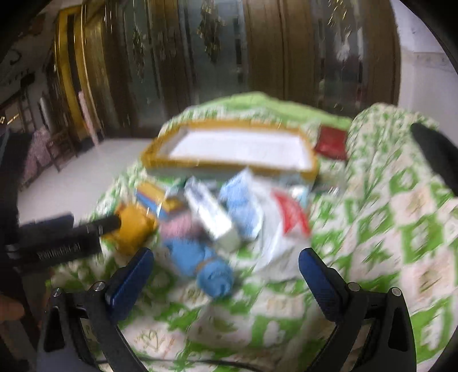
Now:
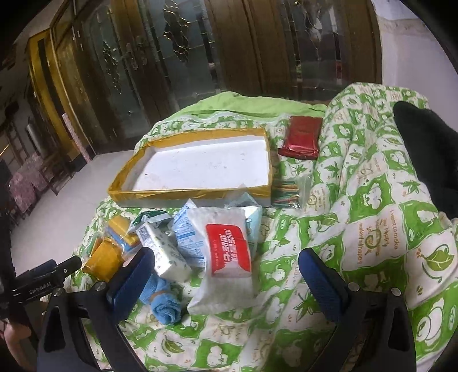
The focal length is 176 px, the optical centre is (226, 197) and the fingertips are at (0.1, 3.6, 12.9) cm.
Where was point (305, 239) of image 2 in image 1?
[350, 216]
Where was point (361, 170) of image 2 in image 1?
[392, 165]
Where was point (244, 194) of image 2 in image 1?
[293, 176]
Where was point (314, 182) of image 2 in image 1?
[351, 173]
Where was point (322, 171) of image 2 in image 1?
[356, 167]
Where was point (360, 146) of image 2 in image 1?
[384, 153]
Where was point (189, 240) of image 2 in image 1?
[241, 209]
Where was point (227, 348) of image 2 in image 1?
[284, 323]
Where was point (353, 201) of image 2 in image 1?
[390, 184]
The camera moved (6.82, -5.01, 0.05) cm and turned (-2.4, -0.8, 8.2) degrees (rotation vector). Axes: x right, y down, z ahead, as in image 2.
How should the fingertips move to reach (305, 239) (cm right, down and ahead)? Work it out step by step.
In image 1: (350, 216)
Lens distortion: too large to triangulate
Estimated depth: about 17.2 cm
Right of the camera: about 8.5 cm
Down from the camera: about 4.5 cm
From the fingertips = (right, down, depth) - fingertips = (8.5, 4.5, 17.2) - (0.1, 3.6, 12.9) = (8.4, 0.9, 4.3) cm
Would closing now pinch that exact spot? no
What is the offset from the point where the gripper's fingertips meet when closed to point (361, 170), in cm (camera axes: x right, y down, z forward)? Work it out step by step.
In image 1: (392, 165)
Lens distortion: too large to triangulate
Estimated depth: about 14.0 cm
Right of the camera: about 13.9 cm
Down from the camera: about -2.8 cm
From the fingertips = (right, down, depth) - fingertips = (13.9, -2.8, 14.0) - (0.1, 3.6, 12.9) = (13.8, -6.4, 1.1) cm
Would closing now pinch that exact spot? no
